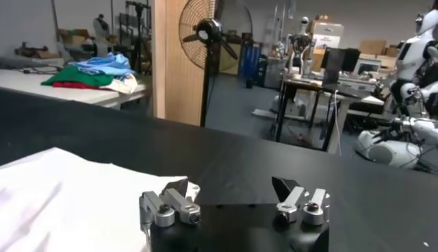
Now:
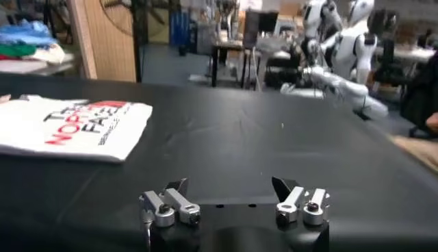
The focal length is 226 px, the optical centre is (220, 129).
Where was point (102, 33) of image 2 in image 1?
[177, 65]
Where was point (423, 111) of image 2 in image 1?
out of view
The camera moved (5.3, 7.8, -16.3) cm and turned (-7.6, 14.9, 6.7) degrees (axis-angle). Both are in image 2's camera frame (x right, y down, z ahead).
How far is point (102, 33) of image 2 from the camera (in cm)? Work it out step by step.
Match in image 1: (177, 65)
Lens distortion: small
With the camera's turn undone = (177, 65) rotated by (7.6, -14.9, -6.7) degrees = (97, 33)
Parallax in x = 97 - 102 = -5 px, too small to triangulate
Depth by eye ≈ 186.4 cm
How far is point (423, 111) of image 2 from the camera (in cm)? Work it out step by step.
Match in image 1: out of view, so can't triangulate
Depth by eye ≈ 178.7 cm
